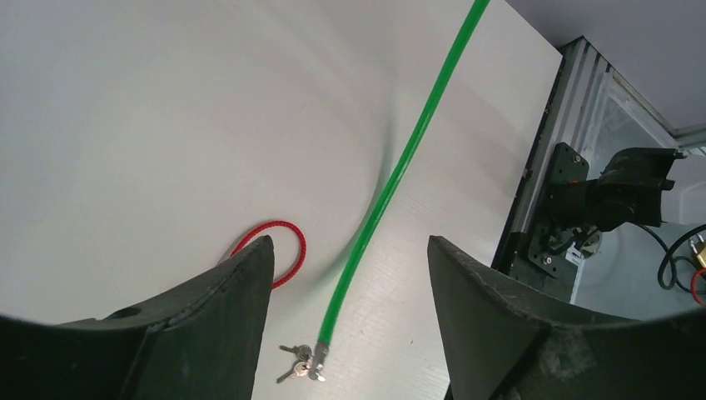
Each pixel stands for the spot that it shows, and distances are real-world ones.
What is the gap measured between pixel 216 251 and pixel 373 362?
203mm

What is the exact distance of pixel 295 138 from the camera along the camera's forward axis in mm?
386

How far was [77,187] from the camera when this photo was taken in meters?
0.303

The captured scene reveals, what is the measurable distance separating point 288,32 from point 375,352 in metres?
0.368

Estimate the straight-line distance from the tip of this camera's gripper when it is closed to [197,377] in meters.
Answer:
0.083

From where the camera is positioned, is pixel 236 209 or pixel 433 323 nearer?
pixel 236 209

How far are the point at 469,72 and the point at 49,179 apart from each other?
1.606 ft

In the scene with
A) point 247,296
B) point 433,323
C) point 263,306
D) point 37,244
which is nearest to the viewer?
point 247,296

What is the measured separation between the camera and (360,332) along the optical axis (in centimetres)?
38.6

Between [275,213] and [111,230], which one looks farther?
[275,213]

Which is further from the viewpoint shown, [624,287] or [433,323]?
[624,287]

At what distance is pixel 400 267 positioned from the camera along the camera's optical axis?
0.416 metres

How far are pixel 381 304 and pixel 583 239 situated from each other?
13.22 inches

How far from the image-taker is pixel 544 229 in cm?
49.9

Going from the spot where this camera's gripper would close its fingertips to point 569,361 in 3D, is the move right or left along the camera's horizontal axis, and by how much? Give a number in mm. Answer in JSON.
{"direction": "right", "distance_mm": 34}

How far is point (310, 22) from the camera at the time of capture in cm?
41.2

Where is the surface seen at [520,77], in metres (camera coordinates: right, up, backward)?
(0.252, 0.188, -0.539)

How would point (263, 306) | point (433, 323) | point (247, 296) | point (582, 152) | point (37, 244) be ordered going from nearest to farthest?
point (247, 296)
point (263, 306)
point (37, 244)
point (433, 323)
point (582, 152)

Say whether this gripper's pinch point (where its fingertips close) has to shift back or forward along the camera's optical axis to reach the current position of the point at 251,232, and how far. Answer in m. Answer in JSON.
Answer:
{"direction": "forward", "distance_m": 0.201}

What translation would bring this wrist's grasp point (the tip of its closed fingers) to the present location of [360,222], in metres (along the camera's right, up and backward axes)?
(0.008, -0.006, -0.253)

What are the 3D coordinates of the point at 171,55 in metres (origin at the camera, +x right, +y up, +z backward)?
(-0.179, 0.143, -0.348)

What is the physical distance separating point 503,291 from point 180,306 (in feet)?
0.247

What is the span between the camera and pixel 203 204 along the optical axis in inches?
13.43

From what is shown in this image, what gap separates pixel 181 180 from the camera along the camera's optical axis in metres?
0.336

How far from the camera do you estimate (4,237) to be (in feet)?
0.921

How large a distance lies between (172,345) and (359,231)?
0.337m

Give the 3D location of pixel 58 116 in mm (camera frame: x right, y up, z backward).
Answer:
(-255, 73, -305)
